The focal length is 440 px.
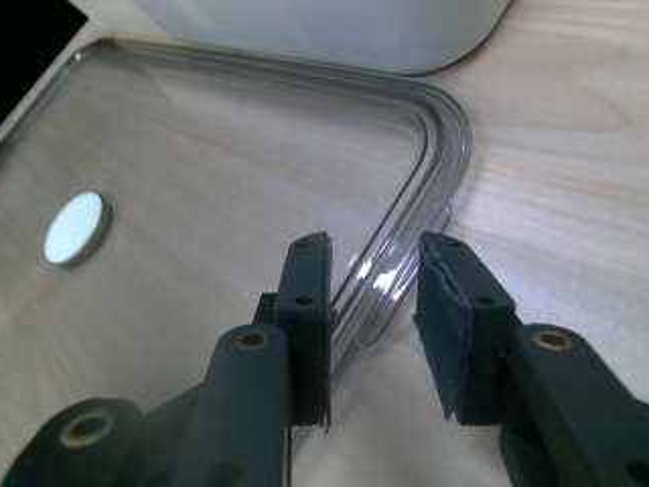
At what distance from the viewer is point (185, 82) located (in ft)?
0.71

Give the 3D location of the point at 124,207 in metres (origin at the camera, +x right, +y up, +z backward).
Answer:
(-0.088, 0.016, -0.195)

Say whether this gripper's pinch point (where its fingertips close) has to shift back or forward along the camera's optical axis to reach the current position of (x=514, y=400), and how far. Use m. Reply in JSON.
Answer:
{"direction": "back", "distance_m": 0.046}

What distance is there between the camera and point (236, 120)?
0.601 feet

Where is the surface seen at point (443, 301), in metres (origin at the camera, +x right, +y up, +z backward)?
(0.021, -0.010, -0.078)

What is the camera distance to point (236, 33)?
0.18 meters

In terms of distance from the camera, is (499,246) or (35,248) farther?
(35,248)

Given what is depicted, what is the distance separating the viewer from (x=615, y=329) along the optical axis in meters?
0.09

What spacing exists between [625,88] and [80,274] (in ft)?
0.67

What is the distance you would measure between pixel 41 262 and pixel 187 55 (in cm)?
12.4

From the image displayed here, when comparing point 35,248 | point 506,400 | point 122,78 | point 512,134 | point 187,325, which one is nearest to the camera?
point 506,400

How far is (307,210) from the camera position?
143 mm

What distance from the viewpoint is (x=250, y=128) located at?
6.94 inches

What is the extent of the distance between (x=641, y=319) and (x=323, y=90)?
0.407 feet

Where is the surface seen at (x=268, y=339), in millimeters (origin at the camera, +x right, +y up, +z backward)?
(-9, -15, -68)

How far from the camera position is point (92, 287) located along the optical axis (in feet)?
0.59

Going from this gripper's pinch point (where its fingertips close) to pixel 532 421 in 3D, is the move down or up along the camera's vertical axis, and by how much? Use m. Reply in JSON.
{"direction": "down", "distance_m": 0.019}

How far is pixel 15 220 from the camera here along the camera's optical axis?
0.795ft

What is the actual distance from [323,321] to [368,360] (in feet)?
0.14

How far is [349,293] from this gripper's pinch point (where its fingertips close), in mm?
13

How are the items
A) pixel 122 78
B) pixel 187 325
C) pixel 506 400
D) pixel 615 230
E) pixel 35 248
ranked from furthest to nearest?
1. pixel 122 78
2. pixel 35 248
3. pixel 187 325
4. pixel 615 230
5. pixel 506 400

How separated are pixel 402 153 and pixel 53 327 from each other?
155mm

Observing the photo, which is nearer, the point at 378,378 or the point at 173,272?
the point at 378,378

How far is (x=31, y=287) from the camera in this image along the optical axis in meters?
0.20

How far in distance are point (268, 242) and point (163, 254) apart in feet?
0.16

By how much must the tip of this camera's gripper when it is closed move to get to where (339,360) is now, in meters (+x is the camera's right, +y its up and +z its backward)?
(-0.008, -0.024, -0.002)

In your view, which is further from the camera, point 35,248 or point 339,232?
point 35,248
